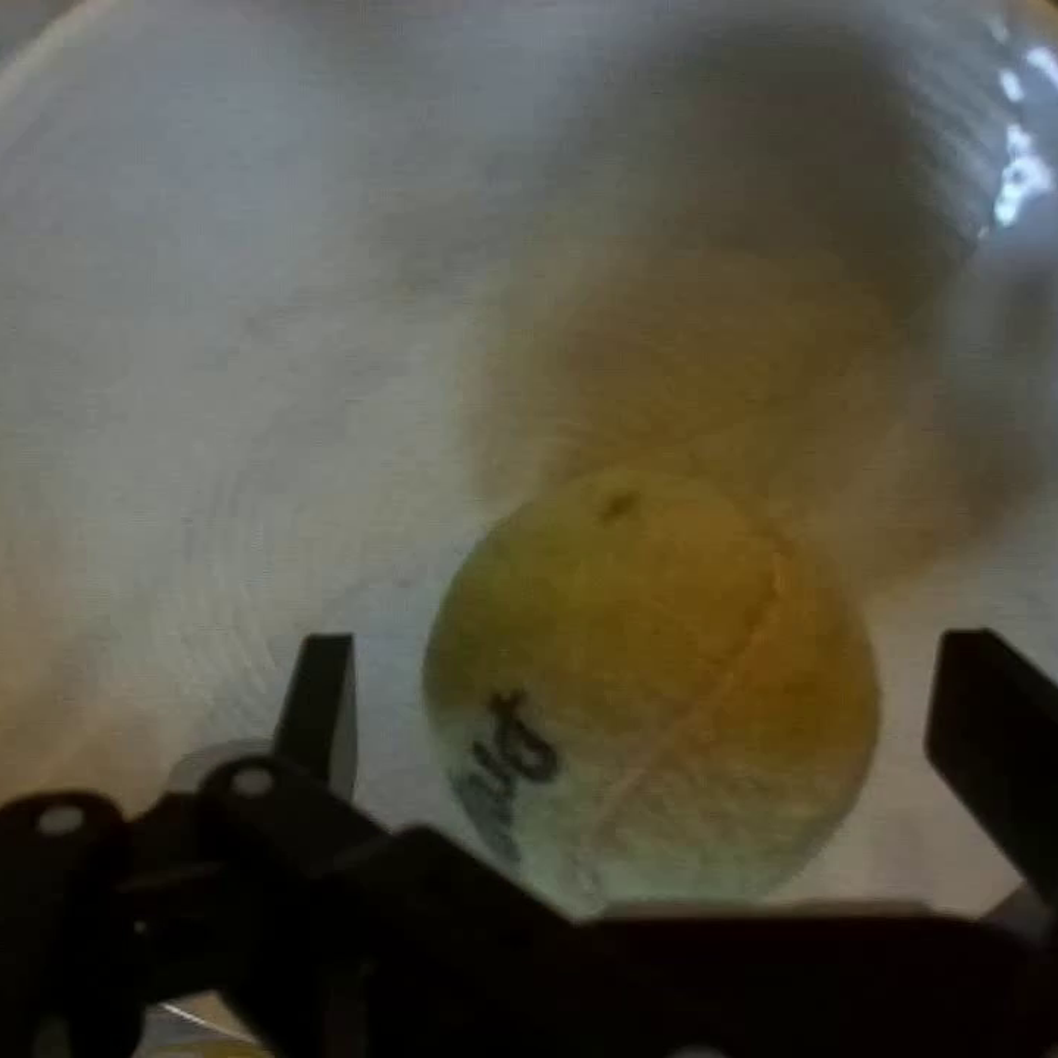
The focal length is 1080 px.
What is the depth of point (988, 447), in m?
0.18
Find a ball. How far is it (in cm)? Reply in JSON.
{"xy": [651, 673], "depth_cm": 13.3}
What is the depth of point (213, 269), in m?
0.16
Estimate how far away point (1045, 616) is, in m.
0.18
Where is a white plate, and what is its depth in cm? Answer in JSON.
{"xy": [227, 369], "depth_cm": 16.8}
